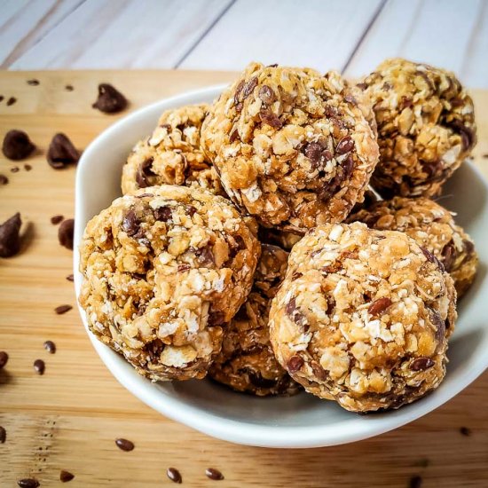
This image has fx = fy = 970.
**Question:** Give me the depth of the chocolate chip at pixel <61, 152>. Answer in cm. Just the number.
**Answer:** 27.7

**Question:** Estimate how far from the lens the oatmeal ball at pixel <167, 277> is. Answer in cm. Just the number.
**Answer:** 18.6

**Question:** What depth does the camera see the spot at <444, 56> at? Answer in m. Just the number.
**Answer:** 0.346

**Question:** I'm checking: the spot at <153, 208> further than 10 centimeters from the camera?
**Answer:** Yes.

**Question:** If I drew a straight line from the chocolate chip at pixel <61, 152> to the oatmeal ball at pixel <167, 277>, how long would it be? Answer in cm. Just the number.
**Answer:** 10.4

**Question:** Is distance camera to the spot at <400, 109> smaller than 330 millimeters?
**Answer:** Yes.

